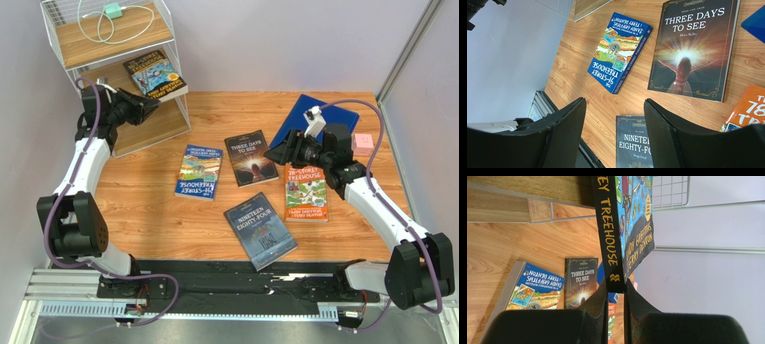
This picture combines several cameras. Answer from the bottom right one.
Prompt: The distance from the gripper fingertips to the black-spined Treehouse paperback near (610, 246) is what?
[1] 3.2 cm
[2] 7.9 cm
[3] 5.0 cm
Response: 3

